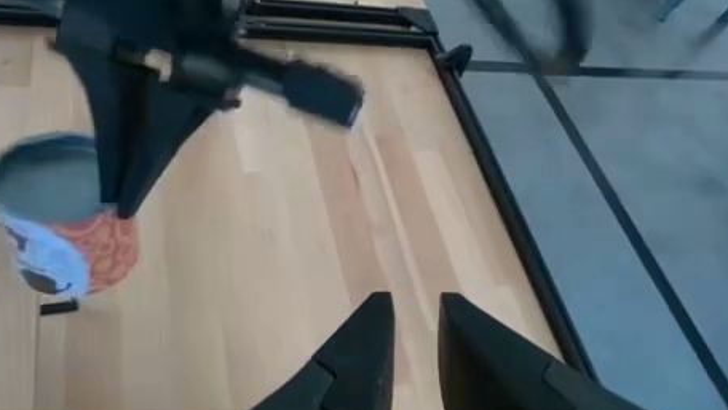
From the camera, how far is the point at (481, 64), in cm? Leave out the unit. 238.2
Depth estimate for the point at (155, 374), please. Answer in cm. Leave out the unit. 47.3
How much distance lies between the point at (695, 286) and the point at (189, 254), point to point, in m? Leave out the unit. 2.038
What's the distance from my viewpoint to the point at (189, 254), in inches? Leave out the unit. 21.7
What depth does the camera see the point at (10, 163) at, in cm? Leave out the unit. 24.7
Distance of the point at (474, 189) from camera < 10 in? No
